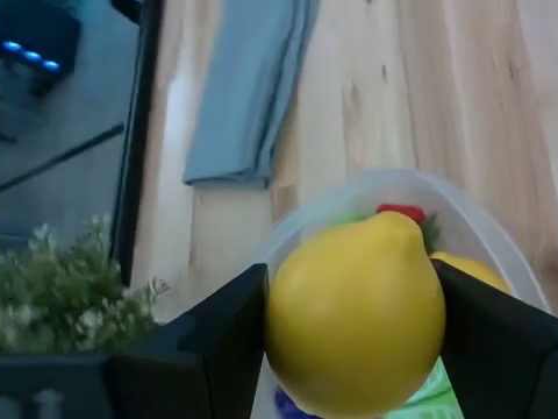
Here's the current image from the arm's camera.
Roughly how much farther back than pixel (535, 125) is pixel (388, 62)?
74 mm.
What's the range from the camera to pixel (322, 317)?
78 mm.
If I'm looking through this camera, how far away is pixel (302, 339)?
80 mm.
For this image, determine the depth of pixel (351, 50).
312 mm.
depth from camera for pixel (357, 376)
76 mm.
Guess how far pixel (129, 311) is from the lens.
218 mm.
